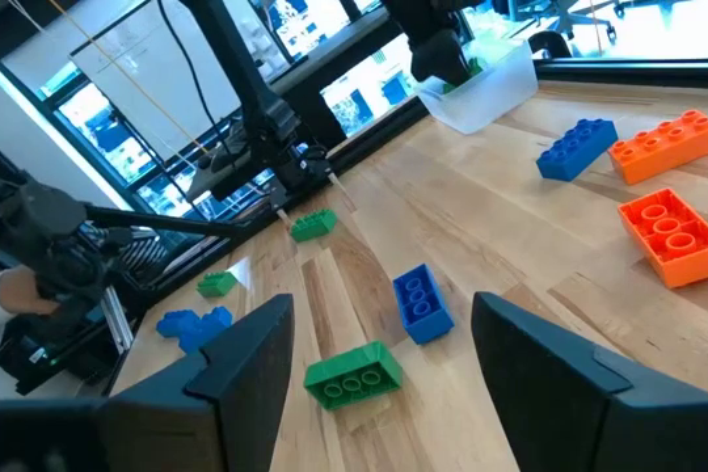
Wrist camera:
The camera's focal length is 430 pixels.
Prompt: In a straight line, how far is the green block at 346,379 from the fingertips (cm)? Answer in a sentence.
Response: Right now, the green block at 346,379 is 21.0 centimeters from the gripper tips.

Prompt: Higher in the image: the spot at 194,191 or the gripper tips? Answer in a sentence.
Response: The spot at 194,191 is higher in the image.

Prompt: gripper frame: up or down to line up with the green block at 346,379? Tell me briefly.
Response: Go down.

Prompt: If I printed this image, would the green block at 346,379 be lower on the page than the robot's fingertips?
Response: Yes.

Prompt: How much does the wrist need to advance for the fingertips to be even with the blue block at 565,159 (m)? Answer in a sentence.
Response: Depth-wise, along the approach, the blue block at 565,159 lies in front of the fingers by 0.277 meters.

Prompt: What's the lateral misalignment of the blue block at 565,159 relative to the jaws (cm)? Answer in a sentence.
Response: Laterally, the blue block at 565,159 lies away from the gripper tips by 17.9 centimeters to the right.

